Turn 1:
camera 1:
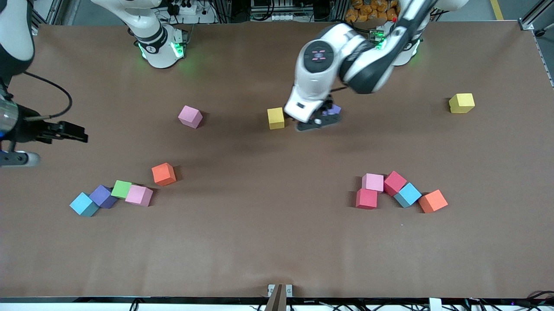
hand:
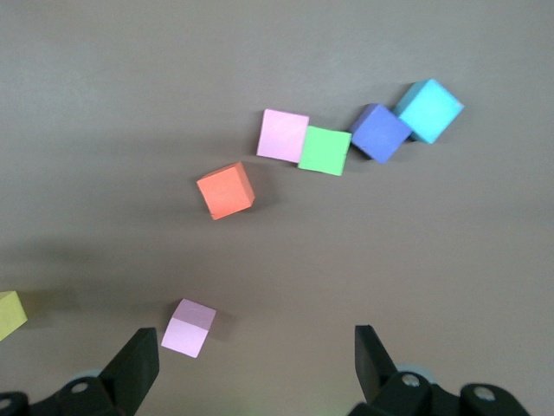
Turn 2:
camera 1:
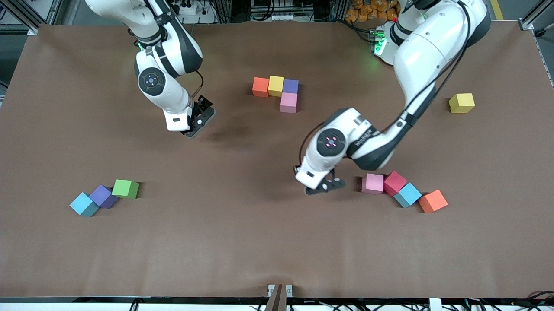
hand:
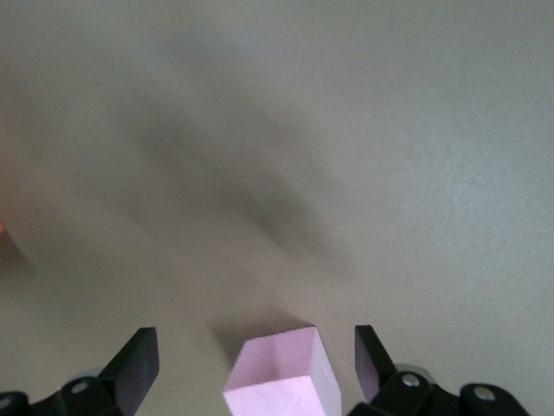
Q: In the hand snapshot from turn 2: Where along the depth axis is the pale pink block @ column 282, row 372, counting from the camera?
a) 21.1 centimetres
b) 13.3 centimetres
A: a
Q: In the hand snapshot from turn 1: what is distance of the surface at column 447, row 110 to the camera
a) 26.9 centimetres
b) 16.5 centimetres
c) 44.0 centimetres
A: c
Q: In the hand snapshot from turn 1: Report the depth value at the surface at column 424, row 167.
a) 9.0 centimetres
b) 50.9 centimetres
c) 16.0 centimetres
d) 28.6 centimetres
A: b
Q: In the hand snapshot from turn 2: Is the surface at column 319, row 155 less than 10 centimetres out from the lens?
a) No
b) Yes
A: a
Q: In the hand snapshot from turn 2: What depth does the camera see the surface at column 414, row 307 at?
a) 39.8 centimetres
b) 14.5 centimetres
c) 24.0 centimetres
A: c
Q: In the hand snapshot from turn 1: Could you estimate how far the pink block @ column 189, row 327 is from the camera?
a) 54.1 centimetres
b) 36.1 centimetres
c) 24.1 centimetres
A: a
